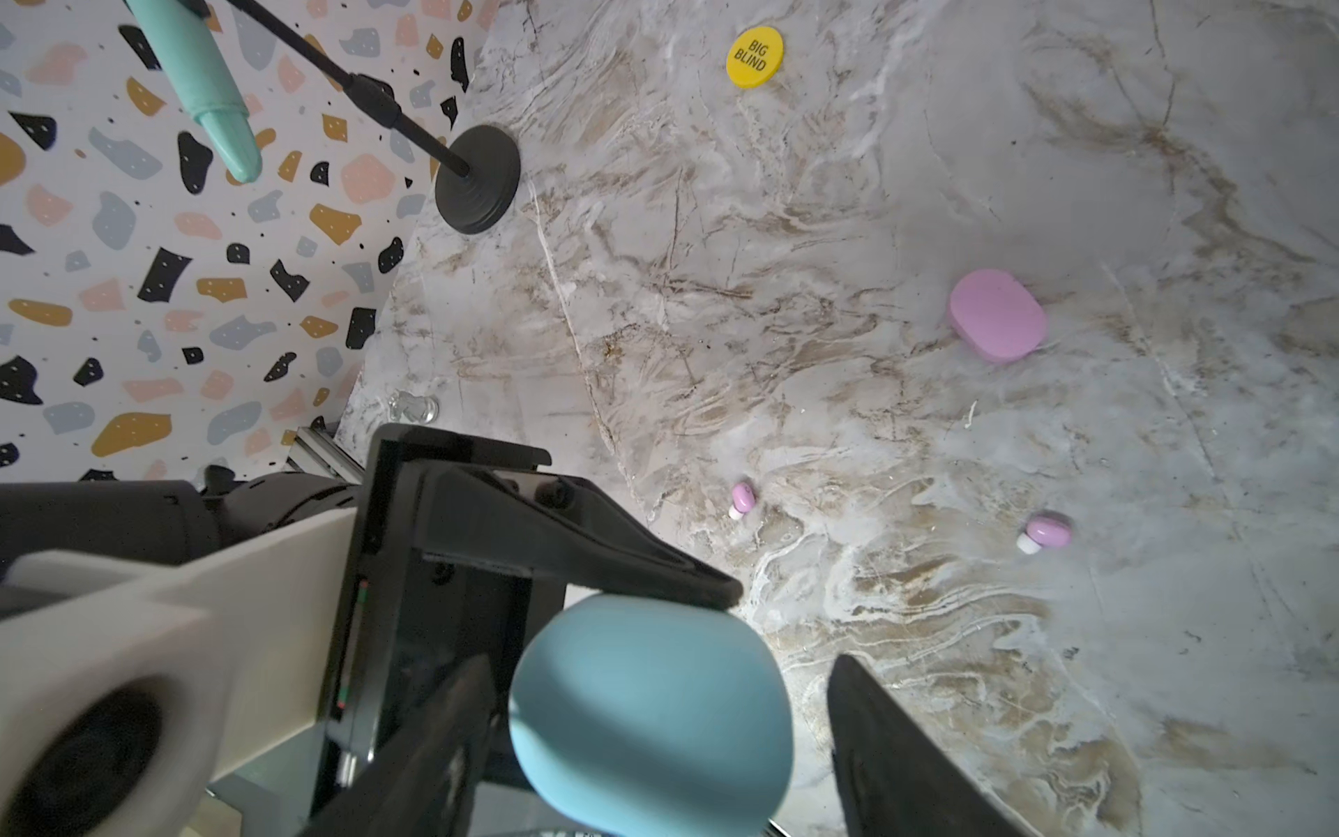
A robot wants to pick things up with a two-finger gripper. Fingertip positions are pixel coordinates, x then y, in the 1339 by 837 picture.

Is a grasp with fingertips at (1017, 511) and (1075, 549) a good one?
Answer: Yes

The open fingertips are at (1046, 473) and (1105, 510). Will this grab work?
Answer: No

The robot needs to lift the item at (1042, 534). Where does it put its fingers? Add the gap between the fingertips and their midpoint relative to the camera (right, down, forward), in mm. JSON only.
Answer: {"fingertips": [[1005, 516], [1073, 560]], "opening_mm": 41, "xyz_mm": [240, 73, 296]}

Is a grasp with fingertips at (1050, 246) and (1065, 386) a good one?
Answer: No

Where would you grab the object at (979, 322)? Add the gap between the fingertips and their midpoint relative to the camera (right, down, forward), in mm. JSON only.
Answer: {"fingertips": [[946, 352], [1036, 291]], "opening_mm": 63, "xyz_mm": [224, -58, 317]}

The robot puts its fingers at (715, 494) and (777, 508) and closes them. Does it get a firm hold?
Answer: Yes

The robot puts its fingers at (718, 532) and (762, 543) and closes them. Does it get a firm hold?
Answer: No

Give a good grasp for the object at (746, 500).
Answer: [[723, 497], [768, 507]]

